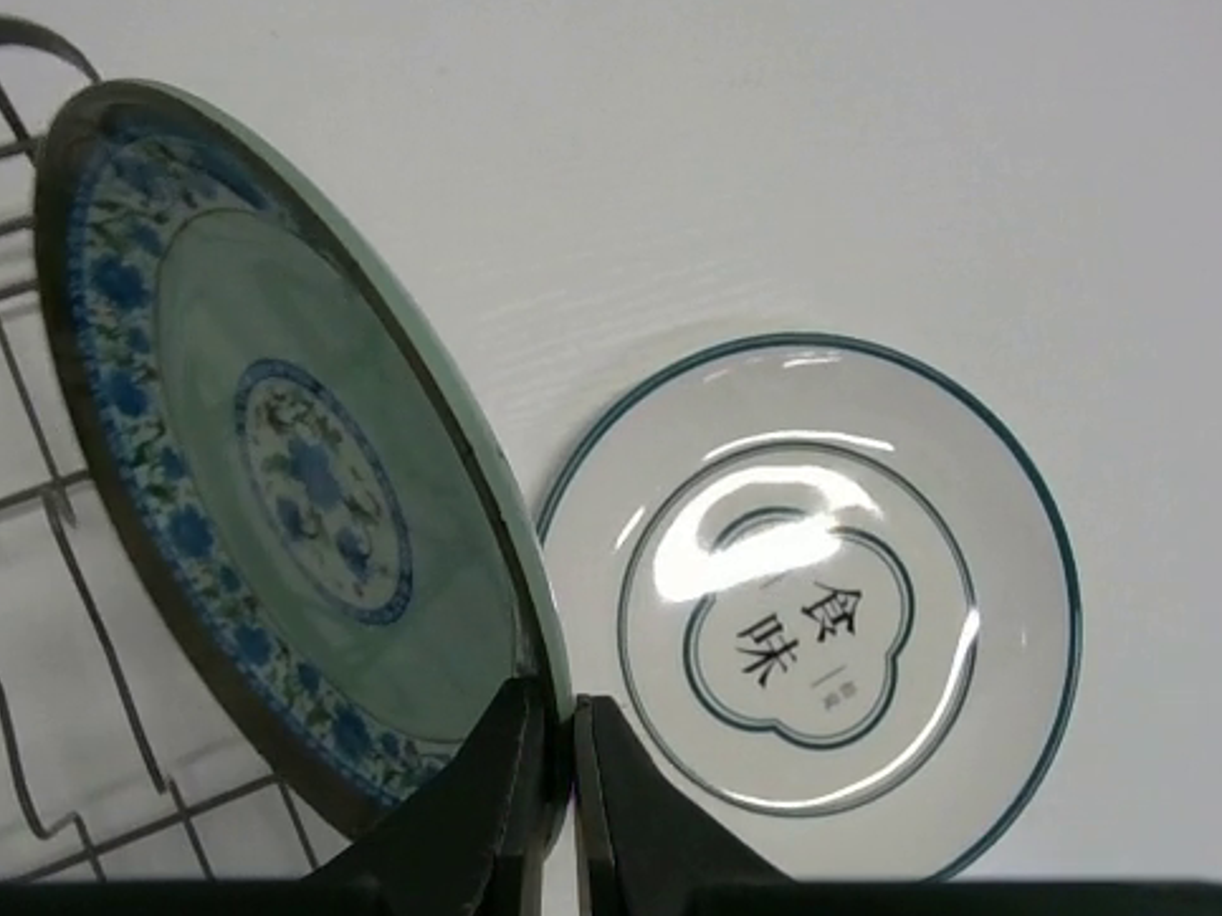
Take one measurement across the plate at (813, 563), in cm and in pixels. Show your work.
True span: about 20.0 cm
Opposite edges: (631, 395), (1028, 793)
Span in the image = sqrt((1028 - 631)^2 + (793 - 395)^2) = 562 px
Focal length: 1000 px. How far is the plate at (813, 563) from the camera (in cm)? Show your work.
Distance = focal length * true span / span in the image = 1000 * 20.0 / 562 = 35.6 cm
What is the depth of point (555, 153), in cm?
35.2
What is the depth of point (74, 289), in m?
0.190
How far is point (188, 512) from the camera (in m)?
0.210
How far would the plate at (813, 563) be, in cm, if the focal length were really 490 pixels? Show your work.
Distance = focal length * true span / span in the image = 490 * 20.0 / 562 = 17.4 cm
